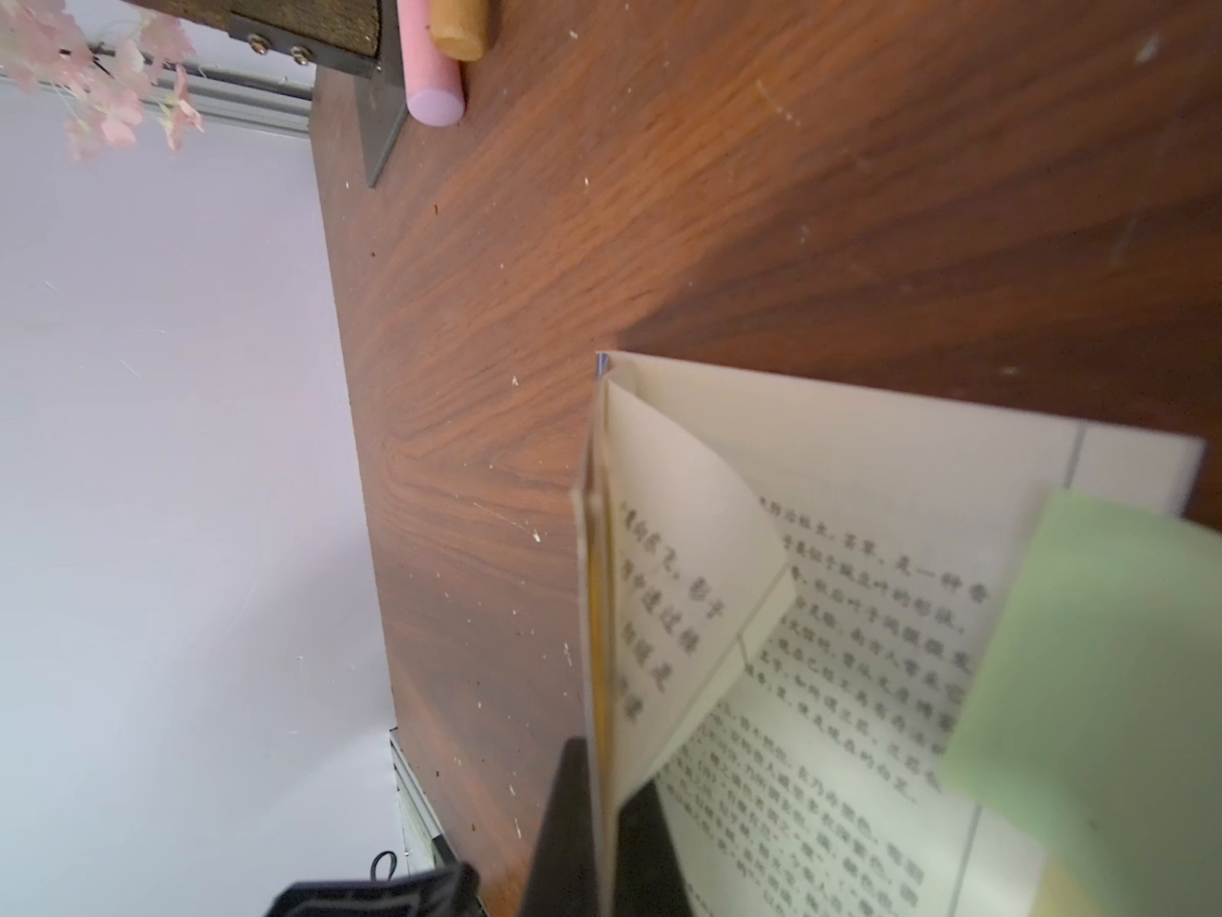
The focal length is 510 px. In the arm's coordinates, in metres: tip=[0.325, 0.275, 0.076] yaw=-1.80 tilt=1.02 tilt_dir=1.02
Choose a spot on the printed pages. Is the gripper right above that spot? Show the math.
Printed pages: at (821, 650)
Where the gripper would land: (769, 663)
Gap right in the picture ~ 0.012 m
Gap up in the picture ~ 0.009 m
Picture right, in the arm's axes = (cos(yaw), sin(yaw)) = (cos(-1.80), sin(-1.80)) = (-0.227, -0.974)
Picture up, in the arm's axes = (-sin(yaw), cos(yaw)) = (0.974, -0.227)
Move = gap right * picture right + gap up * picture up = 0.012 * (-0.227, -0.974) + 0.009 * (0.974, -0.227) = (0.006, -0.014) m
Goal = tip + move = (0.325, 0.275) + (0.006, -0.014) = (0.331, 0.261) m
Distance to move = sqrt(0.006**2 + (-0.014)**2) = 0.015 m
Lined up (within 0.02 m)? 0.015 < 0.02, so yes
